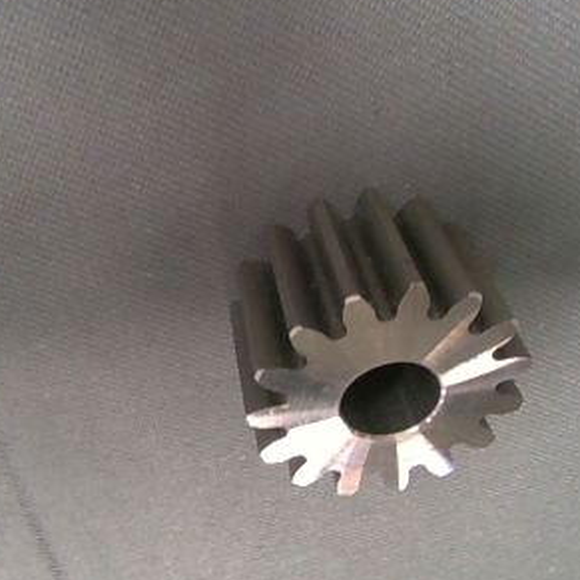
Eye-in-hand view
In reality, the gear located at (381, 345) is 4.0 cm wide.
